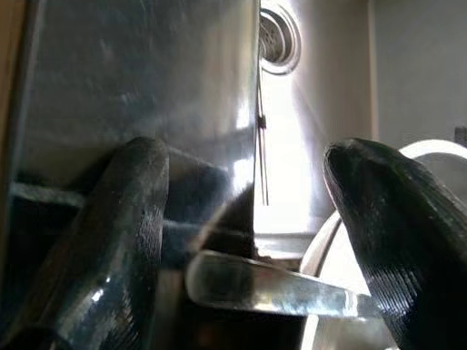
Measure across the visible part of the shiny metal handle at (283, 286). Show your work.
Actual span: about 1.3 cm
Edge pixels: (280, 314), (286, 270)
Span in pixels = sqrt((286 - 280)^2 + (314 - 270)^2) = 44 px
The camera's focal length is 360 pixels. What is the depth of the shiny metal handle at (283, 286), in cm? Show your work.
Depth = focal length * actual span / span in pixels = 360 * 1.3 / 44 = 10.6 cm
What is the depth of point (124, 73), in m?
0.103
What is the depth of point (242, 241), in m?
0.127
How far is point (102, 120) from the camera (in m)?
0.096
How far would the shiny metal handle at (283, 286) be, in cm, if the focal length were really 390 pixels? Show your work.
Depth = focal length * actual span / span in pixels = 390 * 1.3 / 44 = 11.5 cm
